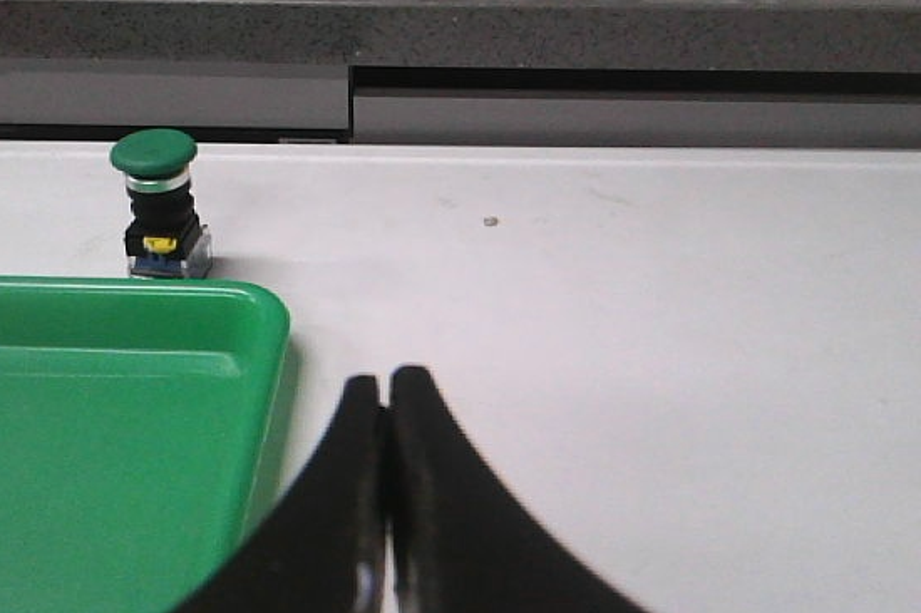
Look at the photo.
> Which side border of the image, left or right, has more space between it and the green tray seen at x=56, y=432?
right
> Is the right half of the image free of the part of the green tray seen at x=56, y=432?
yes
> To approach the green button seen at x=148, y=153 from its side facing toward the gripper, should you come in from the right or left, in the camera's view?
right
